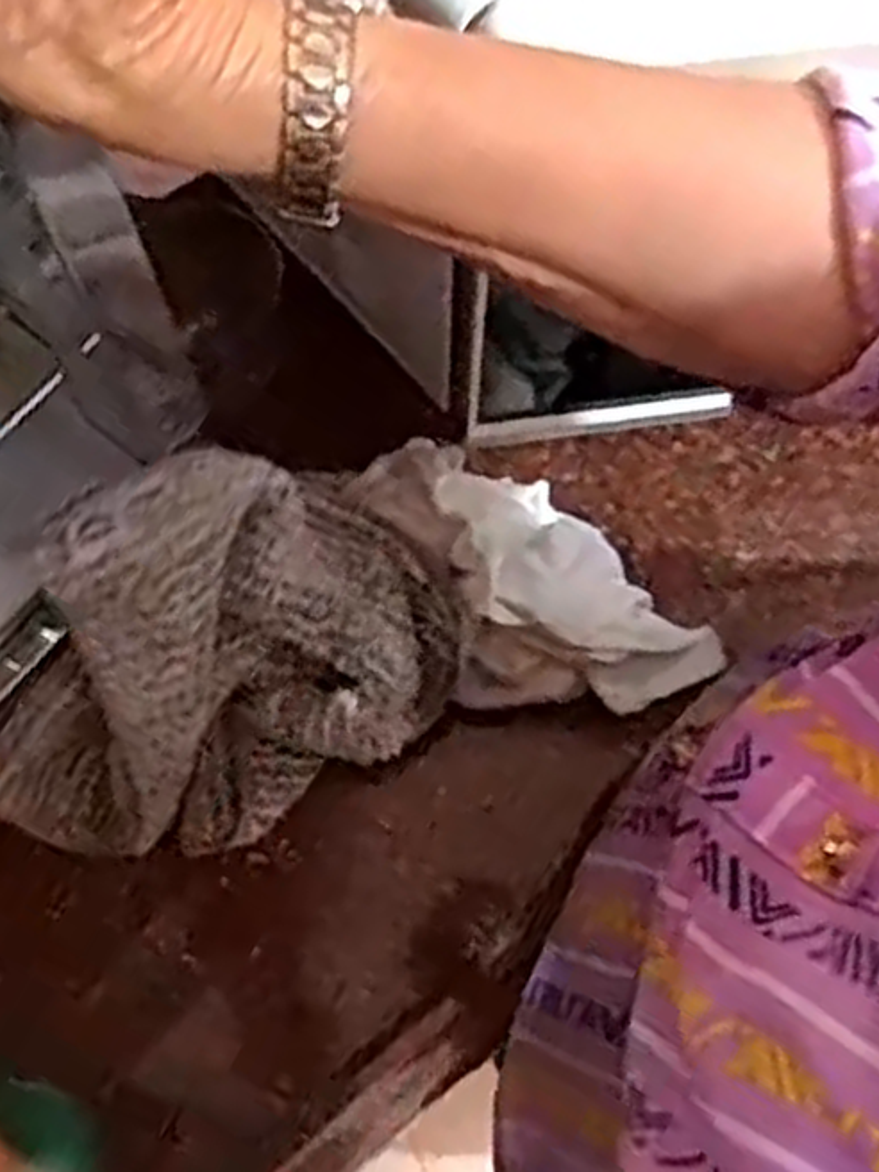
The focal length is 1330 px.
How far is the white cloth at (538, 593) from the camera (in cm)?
54.8
